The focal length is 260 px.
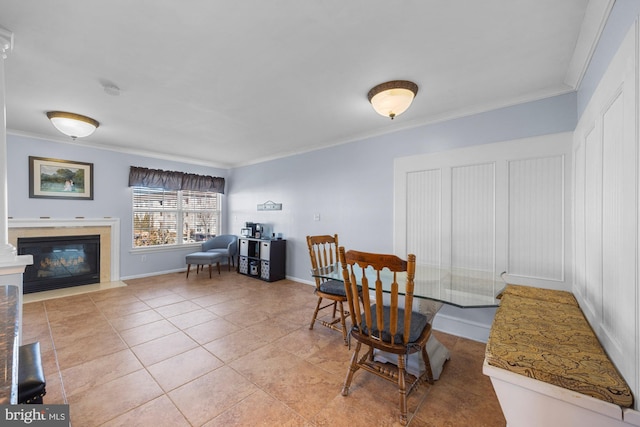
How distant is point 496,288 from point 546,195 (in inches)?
41.4

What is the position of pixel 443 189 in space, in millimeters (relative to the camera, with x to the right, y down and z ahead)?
(1344, -261, 2836)

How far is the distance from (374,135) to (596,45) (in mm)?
2144

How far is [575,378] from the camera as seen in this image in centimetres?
105

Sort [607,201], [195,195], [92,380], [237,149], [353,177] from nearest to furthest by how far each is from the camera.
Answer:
[607,201] → [92,380] → [353,177] → [237,149] → [195,195]

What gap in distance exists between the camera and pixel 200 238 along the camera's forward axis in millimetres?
5809

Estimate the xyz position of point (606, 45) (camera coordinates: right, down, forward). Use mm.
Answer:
(1577, -925, 1434)

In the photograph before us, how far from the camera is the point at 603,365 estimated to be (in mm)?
1125

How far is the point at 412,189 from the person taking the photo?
3088 millimetres

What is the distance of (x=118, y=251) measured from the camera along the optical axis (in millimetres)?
4594

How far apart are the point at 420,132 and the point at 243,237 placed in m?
3.75

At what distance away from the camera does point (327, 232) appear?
13.5ft

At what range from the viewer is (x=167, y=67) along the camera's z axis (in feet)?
6.78

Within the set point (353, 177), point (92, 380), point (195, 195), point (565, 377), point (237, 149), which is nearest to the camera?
point (565, 377)

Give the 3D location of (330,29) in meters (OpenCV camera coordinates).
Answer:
(0.07, -1.15, 1.62)

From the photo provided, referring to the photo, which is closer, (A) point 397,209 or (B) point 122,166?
(A) point 397,209

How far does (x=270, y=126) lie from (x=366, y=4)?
7.15 feet

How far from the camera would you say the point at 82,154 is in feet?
13.9

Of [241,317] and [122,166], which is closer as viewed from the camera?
[241,317]

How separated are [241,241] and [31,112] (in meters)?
3.31

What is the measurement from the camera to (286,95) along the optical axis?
254 centimetres

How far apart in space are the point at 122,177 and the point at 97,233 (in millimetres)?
1036

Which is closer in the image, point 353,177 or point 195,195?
point 353,177
